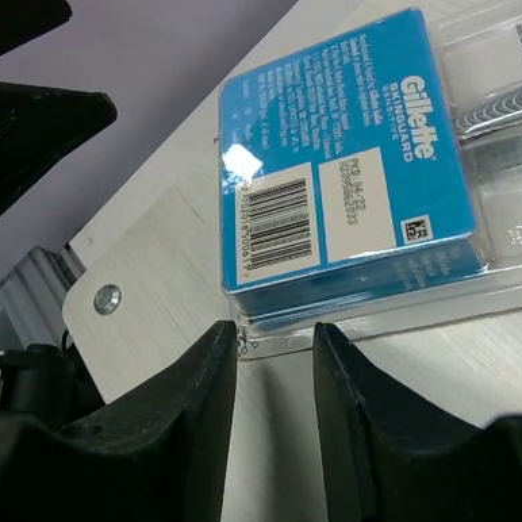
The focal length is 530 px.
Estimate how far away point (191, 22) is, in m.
0.710
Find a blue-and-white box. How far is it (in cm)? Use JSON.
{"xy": [349, 211], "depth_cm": 13.7}
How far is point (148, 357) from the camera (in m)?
0.175
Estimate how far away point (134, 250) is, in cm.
19.7
